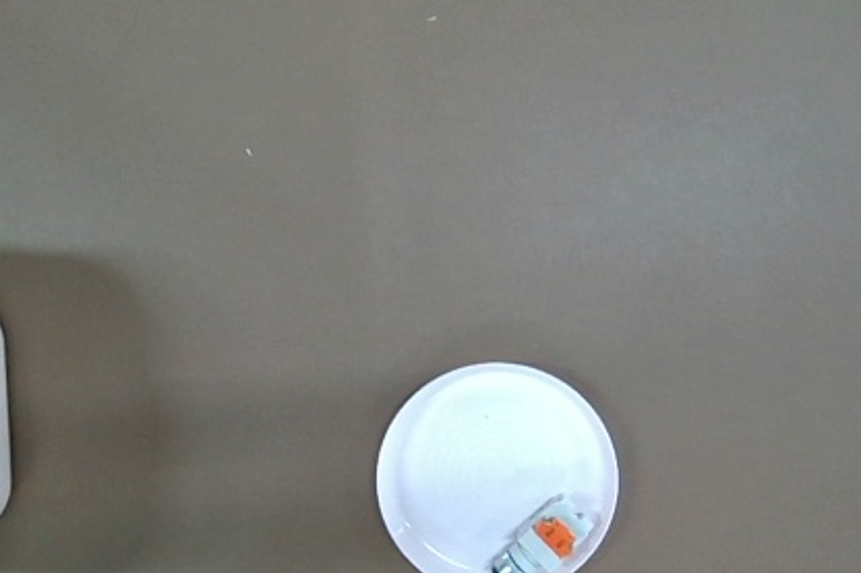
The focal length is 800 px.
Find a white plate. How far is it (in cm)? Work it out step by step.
Pixel: (493, 439)
Edges: (377, 480), (617, 480)
Apparent span = 617 - 377 = 240 px
True span ~ 18.4 cm
Distance = focal length * true span / apparent span = 800 * 18.4 / 240 = 61.3 cm
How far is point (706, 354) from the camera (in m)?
0.617
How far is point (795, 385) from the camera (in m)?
0.620
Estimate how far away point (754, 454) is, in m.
0.628
